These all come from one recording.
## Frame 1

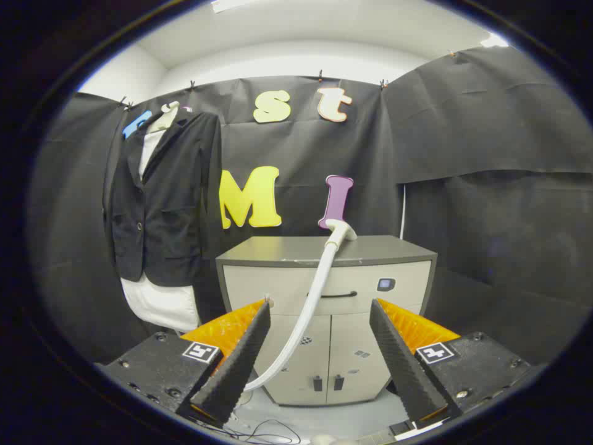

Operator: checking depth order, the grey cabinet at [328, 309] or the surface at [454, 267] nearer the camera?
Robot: grey cabinet at [328, 309]
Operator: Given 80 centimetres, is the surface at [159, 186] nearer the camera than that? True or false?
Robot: true
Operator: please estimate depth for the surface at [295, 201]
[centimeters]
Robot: 92.9
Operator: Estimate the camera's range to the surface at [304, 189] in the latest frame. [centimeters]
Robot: 92.3
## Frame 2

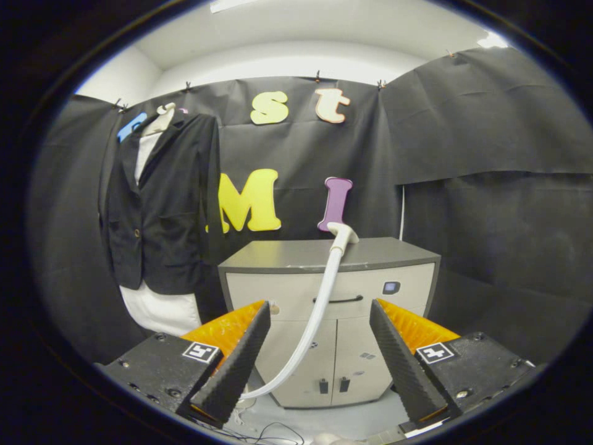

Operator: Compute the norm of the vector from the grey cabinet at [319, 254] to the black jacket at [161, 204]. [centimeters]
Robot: 44.9
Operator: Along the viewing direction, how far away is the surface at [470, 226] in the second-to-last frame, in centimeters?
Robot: 50.8
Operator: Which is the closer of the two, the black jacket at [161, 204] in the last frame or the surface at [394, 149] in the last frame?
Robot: black jacket at [161, 204] in the last frame
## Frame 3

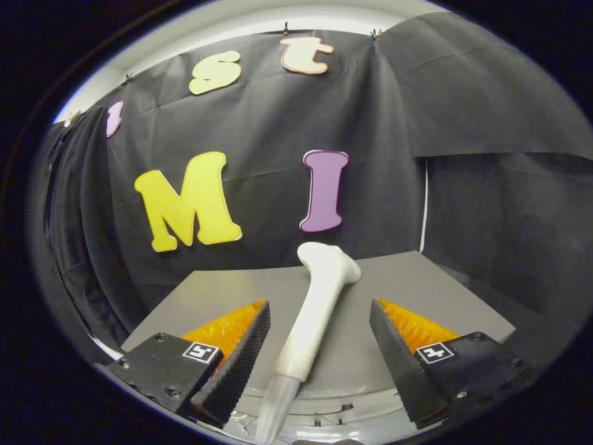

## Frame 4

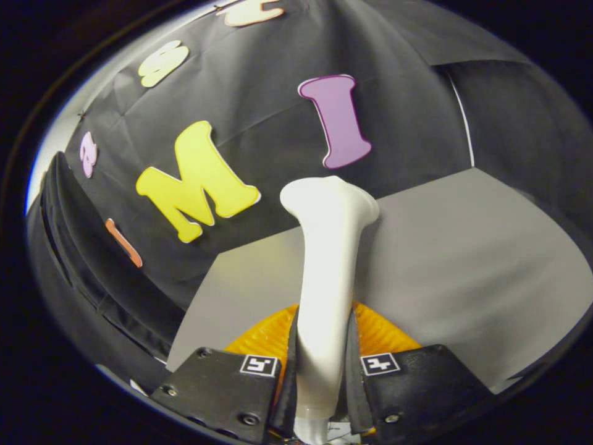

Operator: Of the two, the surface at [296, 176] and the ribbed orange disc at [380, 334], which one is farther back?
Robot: surface at [296, 176]
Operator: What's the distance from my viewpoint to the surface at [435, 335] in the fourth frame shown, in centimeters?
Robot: 9.0
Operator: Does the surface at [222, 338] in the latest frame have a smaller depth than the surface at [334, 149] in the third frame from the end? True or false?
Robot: true
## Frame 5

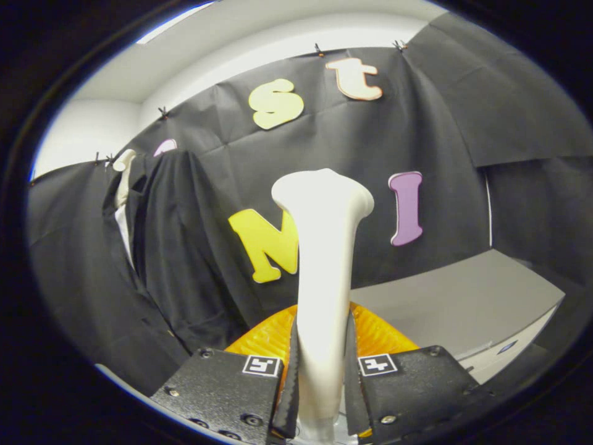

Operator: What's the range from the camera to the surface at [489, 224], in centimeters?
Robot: 46.8
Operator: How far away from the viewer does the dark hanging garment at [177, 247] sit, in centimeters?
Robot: 28.9
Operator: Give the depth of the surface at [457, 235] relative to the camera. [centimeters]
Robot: 55.7
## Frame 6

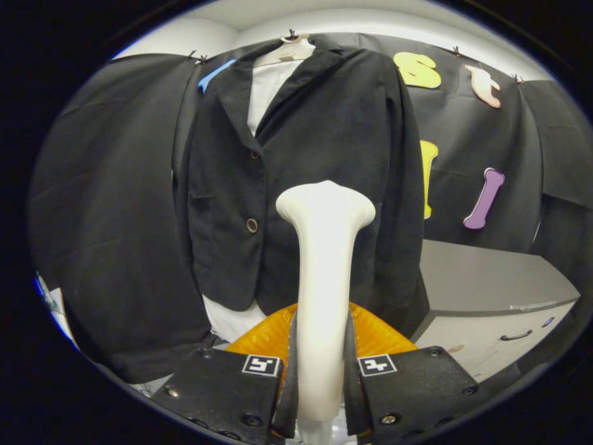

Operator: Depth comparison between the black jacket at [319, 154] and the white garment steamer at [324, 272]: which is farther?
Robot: black jacket
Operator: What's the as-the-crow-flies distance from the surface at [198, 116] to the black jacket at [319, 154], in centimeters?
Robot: 31.4
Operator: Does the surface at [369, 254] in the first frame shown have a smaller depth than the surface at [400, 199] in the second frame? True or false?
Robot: true
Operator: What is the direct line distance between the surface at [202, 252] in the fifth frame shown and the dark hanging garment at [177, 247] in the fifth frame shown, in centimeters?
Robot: 4.7
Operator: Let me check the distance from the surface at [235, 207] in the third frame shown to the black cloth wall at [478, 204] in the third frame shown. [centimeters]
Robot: 68.8
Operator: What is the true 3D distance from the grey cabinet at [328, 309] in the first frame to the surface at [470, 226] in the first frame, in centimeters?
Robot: 60.2
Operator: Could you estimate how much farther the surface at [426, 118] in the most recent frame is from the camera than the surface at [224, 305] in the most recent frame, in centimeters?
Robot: 15.7
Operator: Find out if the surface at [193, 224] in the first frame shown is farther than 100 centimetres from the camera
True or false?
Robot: false
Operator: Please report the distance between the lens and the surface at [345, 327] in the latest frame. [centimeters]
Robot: 10.3
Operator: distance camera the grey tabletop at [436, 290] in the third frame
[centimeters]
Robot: 22.8
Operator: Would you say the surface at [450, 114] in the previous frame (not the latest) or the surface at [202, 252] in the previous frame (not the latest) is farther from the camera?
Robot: surface at [450, 114] in the previous frame (not the latest)
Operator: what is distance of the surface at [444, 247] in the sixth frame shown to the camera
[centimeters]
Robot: 38.2
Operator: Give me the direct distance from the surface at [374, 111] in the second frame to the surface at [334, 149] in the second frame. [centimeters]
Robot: 35.2
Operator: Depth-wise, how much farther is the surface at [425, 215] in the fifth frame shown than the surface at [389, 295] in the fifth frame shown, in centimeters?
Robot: 20.3
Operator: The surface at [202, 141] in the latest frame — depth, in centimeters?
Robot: 32.6
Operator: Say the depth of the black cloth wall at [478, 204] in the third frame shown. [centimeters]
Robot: 33.5
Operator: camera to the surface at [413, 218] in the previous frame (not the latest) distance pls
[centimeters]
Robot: 60.7
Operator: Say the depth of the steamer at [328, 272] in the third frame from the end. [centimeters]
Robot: 12.3
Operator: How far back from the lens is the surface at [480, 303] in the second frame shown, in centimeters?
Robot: 44.4
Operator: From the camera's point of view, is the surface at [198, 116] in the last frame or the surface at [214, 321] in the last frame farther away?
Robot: surface at [214, 321] in the last frame
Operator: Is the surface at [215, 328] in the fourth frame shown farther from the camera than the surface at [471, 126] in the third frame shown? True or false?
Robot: false
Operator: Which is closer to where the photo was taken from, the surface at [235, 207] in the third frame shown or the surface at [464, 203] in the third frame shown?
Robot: surface at [464, 203] in the third frame shown
